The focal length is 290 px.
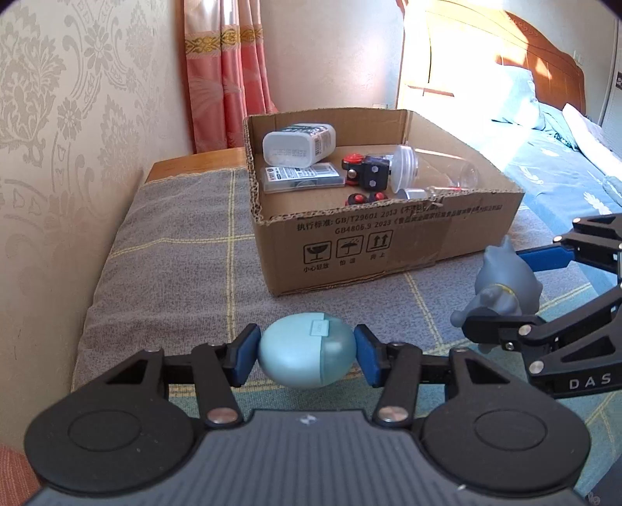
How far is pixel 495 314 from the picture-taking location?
0.436 ft

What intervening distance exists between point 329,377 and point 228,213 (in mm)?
230

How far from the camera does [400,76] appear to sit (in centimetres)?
113.3

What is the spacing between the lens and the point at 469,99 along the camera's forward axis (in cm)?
108.6

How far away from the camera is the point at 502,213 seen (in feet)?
0.743

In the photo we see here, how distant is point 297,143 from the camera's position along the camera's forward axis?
11.86 inches

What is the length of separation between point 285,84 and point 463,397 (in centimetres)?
144.1

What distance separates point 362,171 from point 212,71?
63.8 cm

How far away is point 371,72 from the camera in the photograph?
4.020ft

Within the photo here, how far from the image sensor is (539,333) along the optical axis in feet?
0.326

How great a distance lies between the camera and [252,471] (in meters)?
0.043

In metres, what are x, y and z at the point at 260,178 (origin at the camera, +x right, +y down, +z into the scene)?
(-0.054, -0.094, 0.317)

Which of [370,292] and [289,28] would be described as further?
[289,28]

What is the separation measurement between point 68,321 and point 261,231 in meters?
0.194

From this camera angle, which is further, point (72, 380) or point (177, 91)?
point (177, 91)

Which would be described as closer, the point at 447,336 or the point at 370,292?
the point at 447,336

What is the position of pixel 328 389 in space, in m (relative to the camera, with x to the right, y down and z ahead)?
(0.014, 0.085, 0.179)

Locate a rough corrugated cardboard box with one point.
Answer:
(389, 249)
